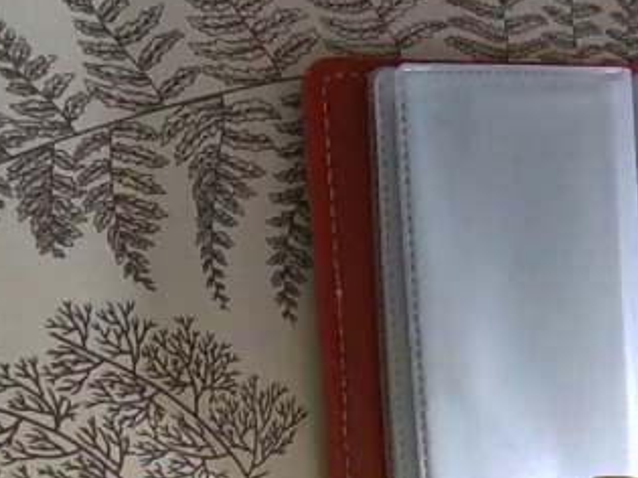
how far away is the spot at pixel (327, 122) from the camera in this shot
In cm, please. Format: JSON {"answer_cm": 13.4}
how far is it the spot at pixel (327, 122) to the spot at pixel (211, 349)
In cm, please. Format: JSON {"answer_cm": 4.3}
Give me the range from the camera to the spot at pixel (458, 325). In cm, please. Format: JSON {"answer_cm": 14.0}
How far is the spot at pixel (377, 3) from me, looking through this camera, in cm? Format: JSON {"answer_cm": 14.6}
